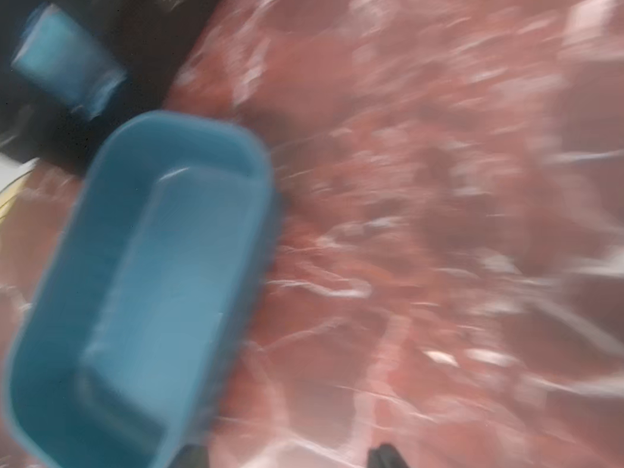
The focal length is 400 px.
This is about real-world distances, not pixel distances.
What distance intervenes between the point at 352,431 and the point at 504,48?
0.920 ft

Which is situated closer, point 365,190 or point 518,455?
point 518,455

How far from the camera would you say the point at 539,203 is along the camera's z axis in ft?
0.898

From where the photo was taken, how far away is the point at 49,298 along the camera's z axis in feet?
1.035

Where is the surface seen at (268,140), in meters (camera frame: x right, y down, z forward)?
(-0.039, -0.078, 0.356)

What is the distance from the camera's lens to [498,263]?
0.889 feet

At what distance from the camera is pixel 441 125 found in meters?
0.310

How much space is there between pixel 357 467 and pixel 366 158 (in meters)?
0.204

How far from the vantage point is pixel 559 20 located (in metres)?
0.305

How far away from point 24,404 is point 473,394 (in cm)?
31.6

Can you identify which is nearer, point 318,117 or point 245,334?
point 245,334

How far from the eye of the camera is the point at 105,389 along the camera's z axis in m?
0.327

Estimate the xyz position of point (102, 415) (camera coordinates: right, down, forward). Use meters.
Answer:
(-0.167, 0.135, 0.310)

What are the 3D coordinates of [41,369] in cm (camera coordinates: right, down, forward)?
(-21.9, 10.2, 31.1)

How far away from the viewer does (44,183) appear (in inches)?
17.22

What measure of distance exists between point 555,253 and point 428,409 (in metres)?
0.121

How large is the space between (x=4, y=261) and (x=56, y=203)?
8.4cm

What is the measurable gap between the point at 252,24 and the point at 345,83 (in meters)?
0.129

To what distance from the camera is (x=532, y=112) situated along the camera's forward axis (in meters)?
0.292

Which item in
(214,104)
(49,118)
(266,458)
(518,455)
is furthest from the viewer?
(214,104)

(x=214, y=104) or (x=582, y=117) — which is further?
(x=214, y=104)

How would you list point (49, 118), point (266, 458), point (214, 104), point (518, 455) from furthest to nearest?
1. point (214, 104)
2. point (49, 118)
3. point (266, 458)
4. point (518, 455)

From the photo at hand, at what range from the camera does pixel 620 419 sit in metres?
0.230
